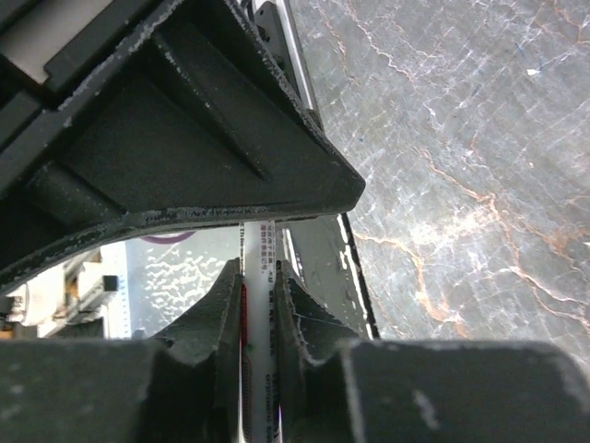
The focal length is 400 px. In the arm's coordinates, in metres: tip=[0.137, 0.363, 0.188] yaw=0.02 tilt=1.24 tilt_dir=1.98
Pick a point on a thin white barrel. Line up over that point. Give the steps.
Thin white barrel: pixel (256, 277)
Spot straight below the gripper: (459, 278)
Gap right in the image ≈ 0.021 m, ignoring height (the point only appears left of the landing spot because of the viewpoint)
Gap up in the image ≈ -0.004 m
Image right, in the arm's axes = (cos(yaw), sin(yaw)) = (cos(0.02), sin(0.02)) = (1.000, 0.020)
Image up, in the arm's axes = (-sin(yaw), cos(yaw)) = (-0.020, 1.000)
Move = gap right × image right + gap up × image up = 0.021 × (1.000, 0.020) + (-0.004) × (-0.020, 1.000) = (0.021, -0.004) m
Goal = tip + move = (0.137, 0.363) + (0.021, -0.004) = (0.158, 0.359) m
Distance to move = √(0.021² + (-0.004)²) = 0.021 m
Already lined up (within 0.02 m)? 0.021 ≥ 0.02, so no
